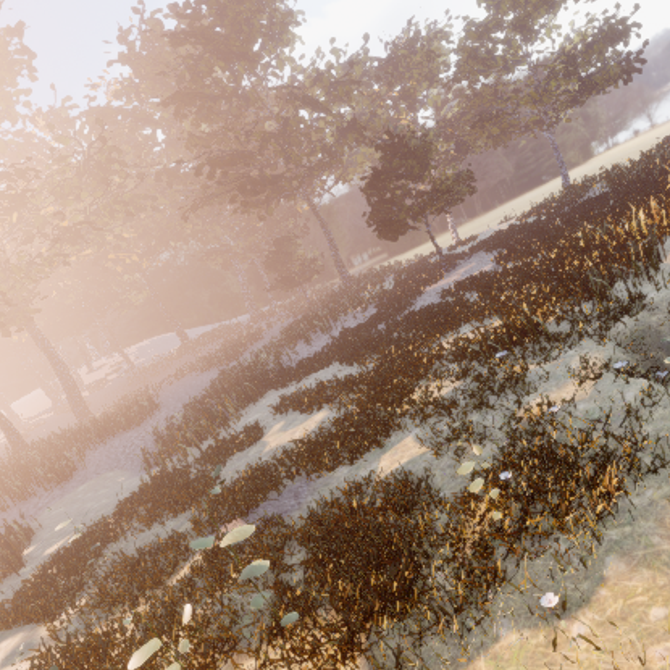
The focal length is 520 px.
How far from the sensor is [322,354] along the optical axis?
2540 centimetres

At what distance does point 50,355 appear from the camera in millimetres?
50294

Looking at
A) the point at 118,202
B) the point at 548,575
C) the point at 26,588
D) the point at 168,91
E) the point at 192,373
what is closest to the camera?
the point at 548,575

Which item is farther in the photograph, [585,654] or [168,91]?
[168,91]

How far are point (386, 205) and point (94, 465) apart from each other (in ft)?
75.2

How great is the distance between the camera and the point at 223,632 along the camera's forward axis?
846 cm

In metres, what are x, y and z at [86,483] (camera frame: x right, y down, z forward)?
(-12.86, 7.85, 28.16)

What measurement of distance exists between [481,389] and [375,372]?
19.5 feet

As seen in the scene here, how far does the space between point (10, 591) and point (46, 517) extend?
9.06 metres

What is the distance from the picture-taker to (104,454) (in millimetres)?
32630

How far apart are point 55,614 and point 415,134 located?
30.0m

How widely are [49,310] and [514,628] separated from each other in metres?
73.2

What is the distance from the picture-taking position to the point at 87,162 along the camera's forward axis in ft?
158

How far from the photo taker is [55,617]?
12.7 metres

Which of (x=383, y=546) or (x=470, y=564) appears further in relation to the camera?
(x=383, y=546)

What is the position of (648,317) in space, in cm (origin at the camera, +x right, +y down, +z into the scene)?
(739, -40, 1154)

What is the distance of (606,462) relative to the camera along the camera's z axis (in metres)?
7.45

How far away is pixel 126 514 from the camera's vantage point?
699 inches

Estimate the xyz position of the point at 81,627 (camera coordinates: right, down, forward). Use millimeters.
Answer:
(-5644, 6617, 12044)

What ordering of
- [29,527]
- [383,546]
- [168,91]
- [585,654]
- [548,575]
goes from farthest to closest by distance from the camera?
[168,91] → [29,527] → [383,546] → [548,575] → [585,654]

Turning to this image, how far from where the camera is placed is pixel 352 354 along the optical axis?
929 inches

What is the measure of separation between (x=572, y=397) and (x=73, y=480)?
28.3 meters

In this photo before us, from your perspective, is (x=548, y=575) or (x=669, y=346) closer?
(x=548, y=575)
